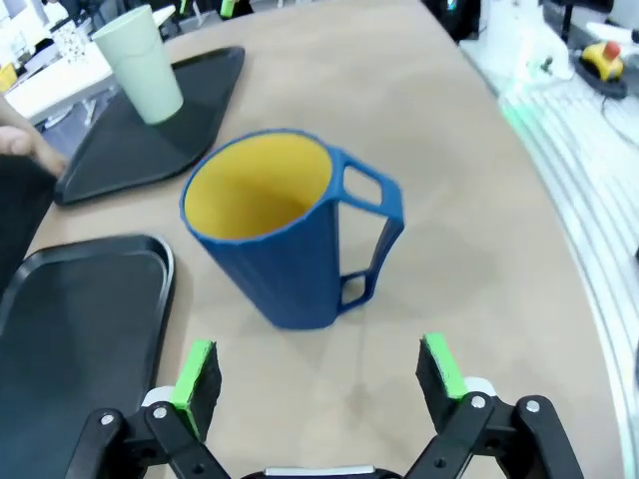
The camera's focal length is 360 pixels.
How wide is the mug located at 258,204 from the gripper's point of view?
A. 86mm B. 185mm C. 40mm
A. 86mm
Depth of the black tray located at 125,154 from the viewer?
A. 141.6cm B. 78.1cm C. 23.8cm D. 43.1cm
D. 43.1cm
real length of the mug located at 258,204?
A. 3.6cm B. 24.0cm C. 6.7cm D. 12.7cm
D. 12.7cm
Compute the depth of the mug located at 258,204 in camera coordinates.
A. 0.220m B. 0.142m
A. 0.220m
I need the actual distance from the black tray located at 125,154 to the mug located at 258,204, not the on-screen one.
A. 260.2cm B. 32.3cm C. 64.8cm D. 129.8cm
B. 32.3cm
